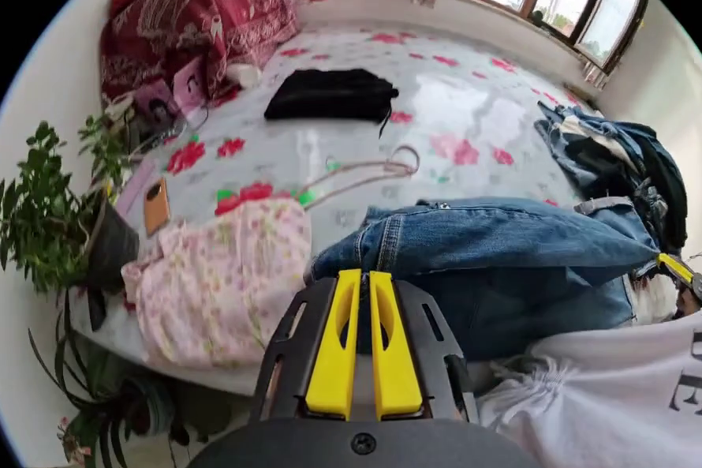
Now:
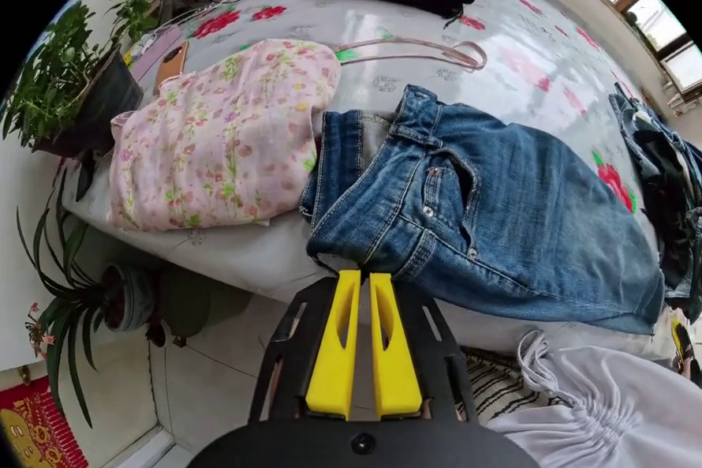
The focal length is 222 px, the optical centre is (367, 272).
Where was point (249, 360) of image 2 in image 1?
hidden
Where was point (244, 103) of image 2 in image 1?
[249, 273]
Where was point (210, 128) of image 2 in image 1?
[227, 294]
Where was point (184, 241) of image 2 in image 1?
[222, 374]
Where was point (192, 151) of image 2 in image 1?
[219, 314]
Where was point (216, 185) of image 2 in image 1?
[247, 339]
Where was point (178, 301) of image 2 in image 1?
[200, 406]
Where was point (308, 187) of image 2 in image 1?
hidden
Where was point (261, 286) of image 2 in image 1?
hidden
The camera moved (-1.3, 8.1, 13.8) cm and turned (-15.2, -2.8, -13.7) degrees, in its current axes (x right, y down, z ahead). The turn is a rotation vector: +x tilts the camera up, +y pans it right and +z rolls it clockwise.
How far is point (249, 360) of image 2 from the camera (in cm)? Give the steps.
Same point in image 1: hidden, so can't triangulate
Estimated depth ≈ 116.8 cm
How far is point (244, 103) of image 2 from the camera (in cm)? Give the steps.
Same point in image 1: (249, 273)
Lens distortion: too large to triangulate
Estimated depth ≈ 21.9 cm
